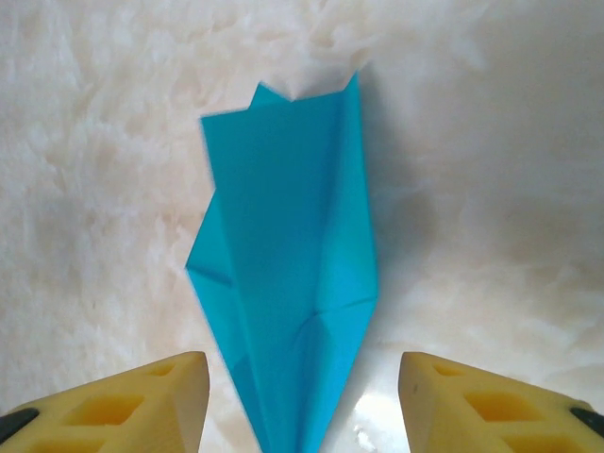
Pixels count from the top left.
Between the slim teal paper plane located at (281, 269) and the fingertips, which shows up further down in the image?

The fingertips.

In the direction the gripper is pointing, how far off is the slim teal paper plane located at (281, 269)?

Approx. 5.9 cm.

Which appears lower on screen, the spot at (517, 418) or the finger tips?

The spot at (517, 418).

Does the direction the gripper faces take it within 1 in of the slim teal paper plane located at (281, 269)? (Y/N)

Y.

